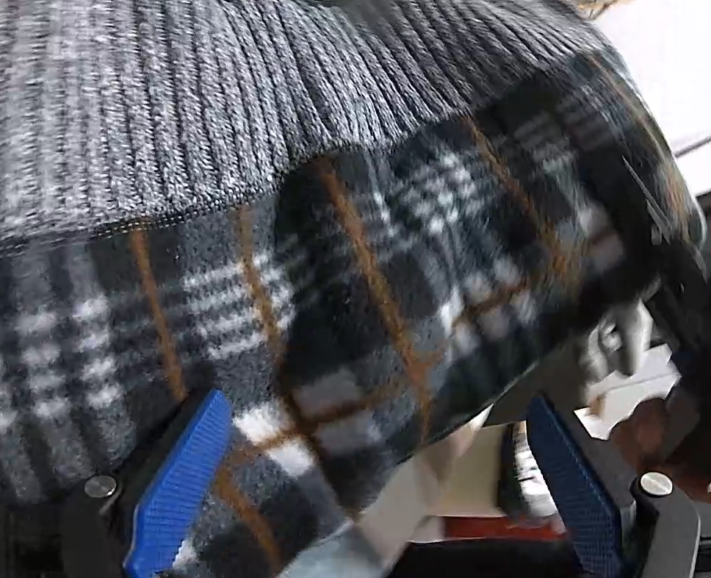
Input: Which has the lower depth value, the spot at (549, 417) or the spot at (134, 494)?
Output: The spot at (134, 494), by the look of it.
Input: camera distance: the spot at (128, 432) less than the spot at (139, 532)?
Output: no
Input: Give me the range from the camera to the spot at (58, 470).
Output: Approximately 78mm.
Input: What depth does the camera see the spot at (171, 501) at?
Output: That's 81mm.
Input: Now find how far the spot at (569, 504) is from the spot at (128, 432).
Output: approx 100mm
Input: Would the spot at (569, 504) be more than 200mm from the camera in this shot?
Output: no
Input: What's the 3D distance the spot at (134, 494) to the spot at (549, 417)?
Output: Roughly 93mm.
